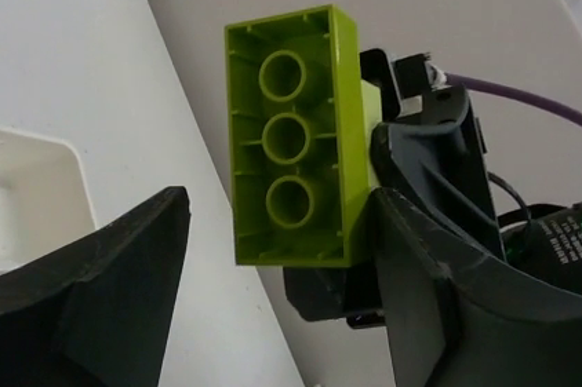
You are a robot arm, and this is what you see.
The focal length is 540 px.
- Measure how far the green brick is from the gripper's fingertips. No need to be exact.
- 1 in
